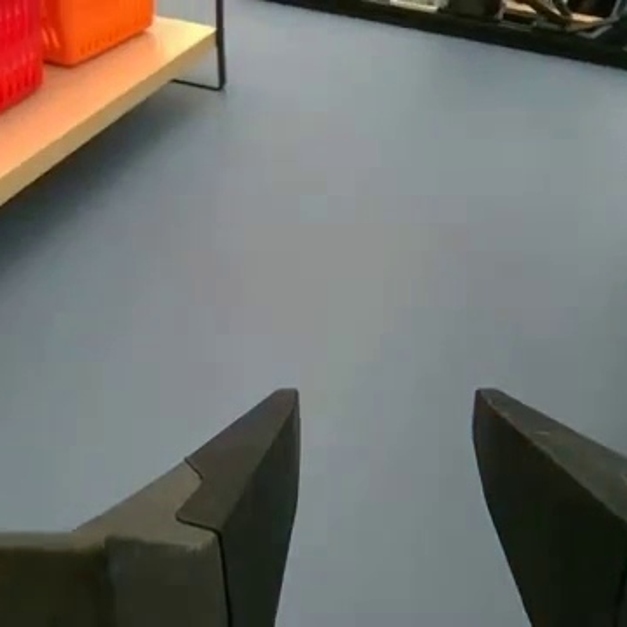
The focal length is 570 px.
### Sorting the image centre and the orange basket at (86,25) by x descending, which comes first, the centre or the object?
the centre

### Left or right: which direction should I push the orange basket at (86,25) to close its gap with the photo's centre line?
right

